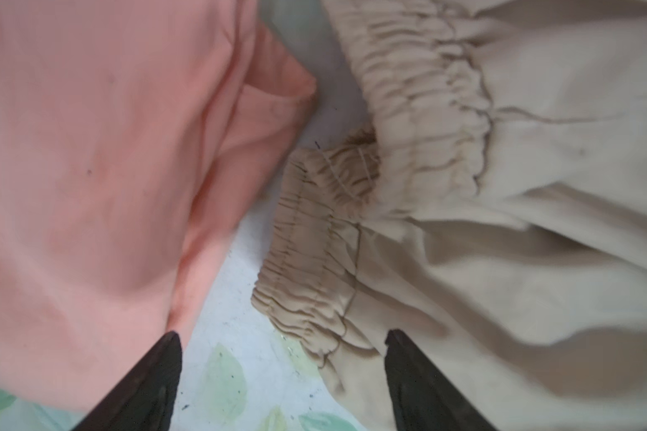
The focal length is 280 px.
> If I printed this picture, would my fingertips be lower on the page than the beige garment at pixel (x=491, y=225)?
yes
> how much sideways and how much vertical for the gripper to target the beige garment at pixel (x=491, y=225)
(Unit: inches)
right by 3.5 inches, up by 0.8 inches
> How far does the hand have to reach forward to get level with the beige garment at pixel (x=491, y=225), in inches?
1.5 inches
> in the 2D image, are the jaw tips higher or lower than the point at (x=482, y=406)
higher
